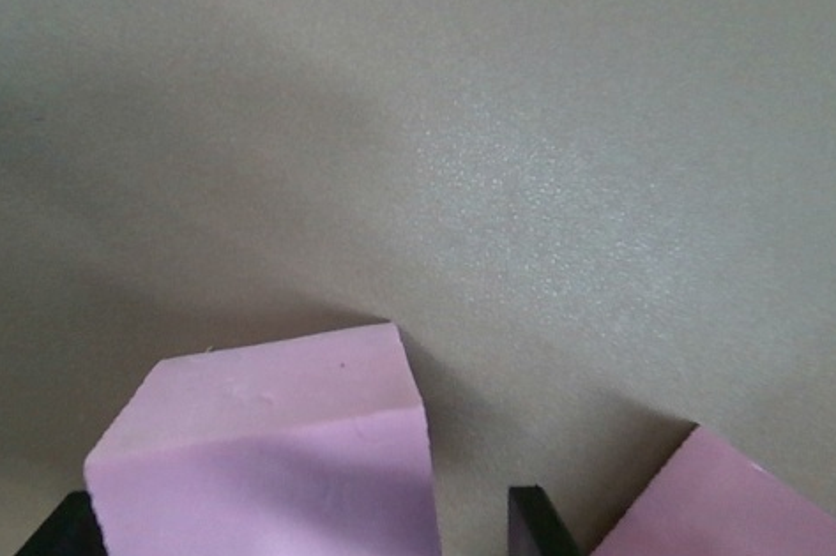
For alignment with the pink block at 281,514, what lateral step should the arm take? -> About 0.002m left, I think.
